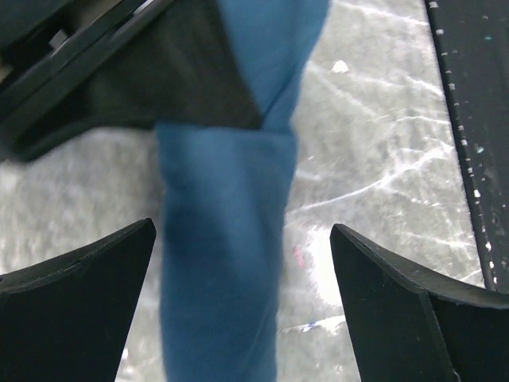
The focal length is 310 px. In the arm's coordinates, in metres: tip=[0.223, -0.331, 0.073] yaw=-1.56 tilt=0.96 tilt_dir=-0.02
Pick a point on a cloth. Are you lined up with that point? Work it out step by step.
Cloth: pixel (227, 177)
Spot straight below the gripper: (241, 230)
Offset right in the image ≈ -0.008 m
Offset up in the image ≈ 0.024 m
Image right, in the arm's axes = (cos(yaw), sin(yaw)) = (cos(-1.56), sin(-1.56)) = (0.011, -1.000)
Image up, in the arm's axes = (-sin(yaw), cos(yaw)) = (1.000, 0.011)
Move = offset right · image right + offset up · image up = -0.008 · (0.011, -1.000) + 0.024 · (1.000, 0.011) = (0.024, 0.008) m
New position = tip + move = (0.223, -0.331) + (0.024, 0.008) = (0.247, -0.323) m
Distance to move = √(0.024² + 0.008²) = 0.025 m
Lined up (within 0.02 m)? 0.025 ≥ 0.02, so no
